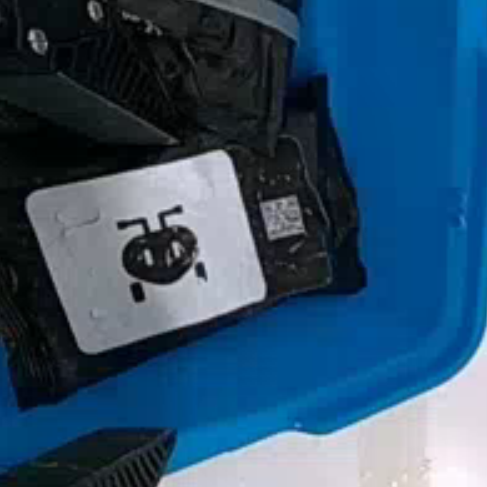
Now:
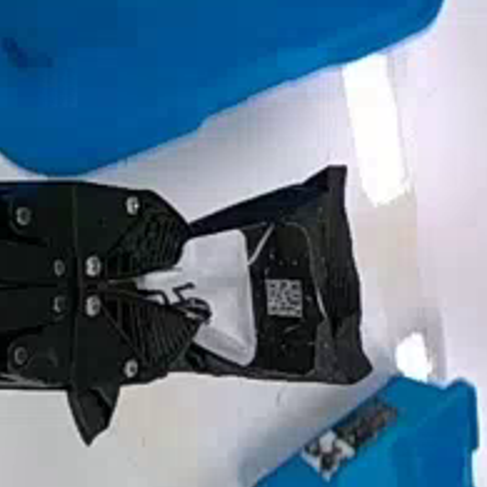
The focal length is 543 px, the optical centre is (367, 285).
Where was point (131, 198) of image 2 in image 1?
moved
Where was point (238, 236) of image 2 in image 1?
moved
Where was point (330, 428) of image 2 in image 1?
out of view
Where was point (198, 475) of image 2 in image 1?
out of view
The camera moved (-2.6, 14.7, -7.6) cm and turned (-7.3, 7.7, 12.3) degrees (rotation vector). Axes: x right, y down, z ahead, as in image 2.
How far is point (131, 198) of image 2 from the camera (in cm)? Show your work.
In image 1: it moved, so can't triangulate
Estimated depth ≈ 15.9 cm
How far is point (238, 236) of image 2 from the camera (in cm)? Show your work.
In image 1: it moved, so can't triangulate
Estimated depth ≈ 19.4 cm
